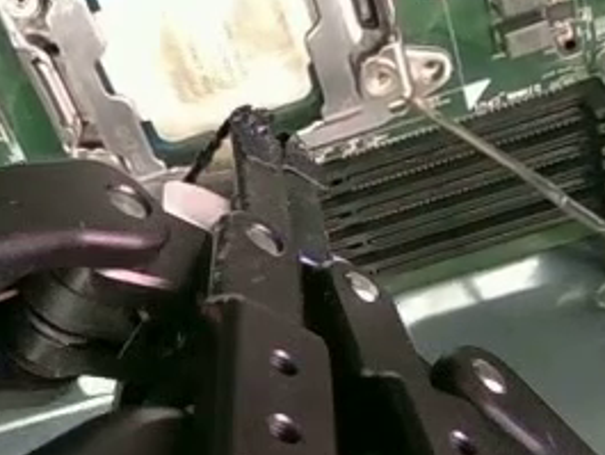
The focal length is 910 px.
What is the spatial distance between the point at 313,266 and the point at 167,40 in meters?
0.090

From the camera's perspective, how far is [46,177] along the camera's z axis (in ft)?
0.341

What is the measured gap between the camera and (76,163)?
110 millimetres

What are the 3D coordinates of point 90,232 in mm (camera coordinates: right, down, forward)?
(-24, 1, 103)

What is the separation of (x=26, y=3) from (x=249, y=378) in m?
0.135

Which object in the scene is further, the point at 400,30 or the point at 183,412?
the point at 400,30

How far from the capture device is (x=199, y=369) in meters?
0.093

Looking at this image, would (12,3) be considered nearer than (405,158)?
Yes

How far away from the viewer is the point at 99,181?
11.0 centimetres

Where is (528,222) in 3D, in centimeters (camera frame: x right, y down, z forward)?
(5.8, -0.1, 24.5)

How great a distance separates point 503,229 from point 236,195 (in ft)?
0.414

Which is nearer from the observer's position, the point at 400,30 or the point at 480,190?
the point at 400,30

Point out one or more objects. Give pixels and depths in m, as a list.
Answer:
- unlatched locking lever [528, 170]: 0.234 m

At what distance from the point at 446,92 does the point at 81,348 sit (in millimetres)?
139

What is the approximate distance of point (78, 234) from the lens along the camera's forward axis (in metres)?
0.101

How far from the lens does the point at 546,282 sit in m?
0.251

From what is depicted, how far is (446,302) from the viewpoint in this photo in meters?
0.254

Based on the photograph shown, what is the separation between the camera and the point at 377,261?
0.246 meters
